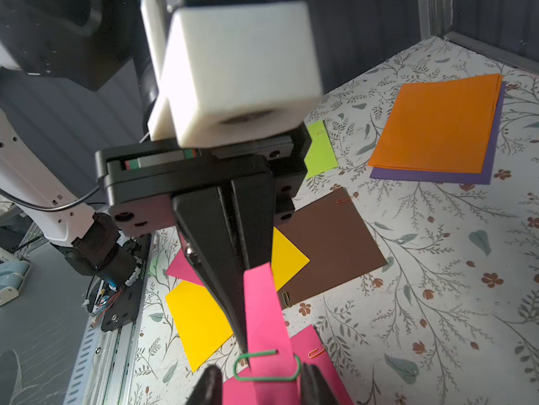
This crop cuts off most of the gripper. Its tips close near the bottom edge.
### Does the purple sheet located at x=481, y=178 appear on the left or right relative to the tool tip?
right

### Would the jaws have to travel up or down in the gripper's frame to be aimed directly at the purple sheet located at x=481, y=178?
down

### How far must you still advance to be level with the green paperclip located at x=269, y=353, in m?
0.006 m

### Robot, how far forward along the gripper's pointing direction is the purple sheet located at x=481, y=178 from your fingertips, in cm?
29.3 cm

